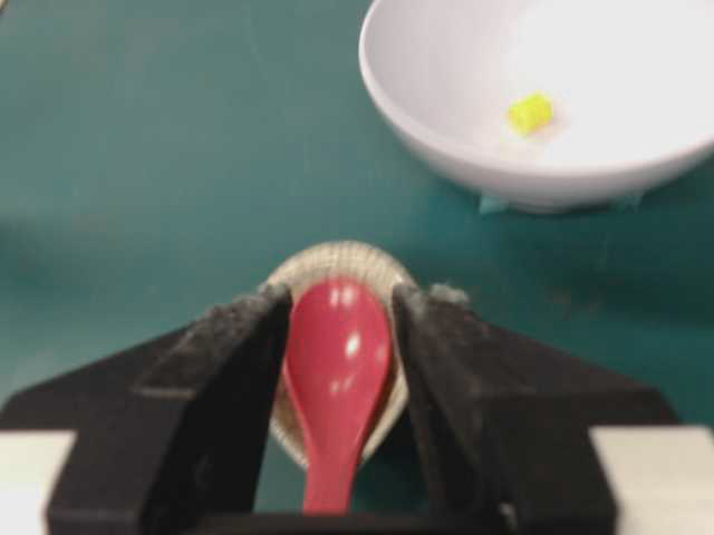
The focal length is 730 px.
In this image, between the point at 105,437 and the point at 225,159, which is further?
the point at 225,159

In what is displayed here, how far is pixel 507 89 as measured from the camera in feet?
1.083

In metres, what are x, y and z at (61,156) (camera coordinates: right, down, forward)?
(-0.150, -0.063, 0.375)

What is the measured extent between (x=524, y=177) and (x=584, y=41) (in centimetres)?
13.6

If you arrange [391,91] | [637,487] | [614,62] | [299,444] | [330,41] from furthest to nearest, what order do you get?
[330,41], [614,62], [391,91], [299,444], [637,487]

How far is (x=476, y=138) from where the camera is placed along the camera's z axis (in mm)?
310

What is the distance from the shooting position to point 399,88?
0.965 ft

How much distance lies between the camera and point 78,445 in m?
0.078

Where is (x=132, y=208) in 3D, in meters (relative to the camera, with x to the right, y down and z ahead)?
(-0.104, -0.033, 0.343)

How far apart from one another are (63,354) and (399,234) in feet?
0.486

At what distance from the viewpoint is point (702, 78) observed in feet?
0.958

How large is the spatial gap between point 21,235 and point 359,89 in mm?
181

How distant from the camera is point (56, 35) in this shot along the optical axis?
1.475ft

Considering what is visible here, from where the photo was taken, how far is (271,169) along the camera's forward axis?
0.346 m

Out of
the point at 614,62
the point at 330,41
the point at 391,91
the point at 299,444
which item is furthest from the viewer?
the point at 330,41

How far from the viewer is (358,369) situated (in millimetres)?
247

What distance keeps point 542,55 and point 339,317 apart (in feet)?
0.557

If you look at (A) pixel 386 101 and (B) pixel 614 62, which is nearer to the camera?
(A) pixel 386 101

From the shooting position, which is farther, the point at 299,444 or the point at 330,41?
the point at 330,41

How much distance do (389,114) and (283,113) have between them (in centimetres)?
12.7

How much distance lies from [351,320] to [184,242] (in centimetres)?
10.5

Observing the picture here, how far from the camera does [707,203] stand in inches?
11.72

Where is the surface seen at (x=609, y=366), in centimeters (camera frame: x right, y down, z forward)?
(9.3, 3.2, 26.1)
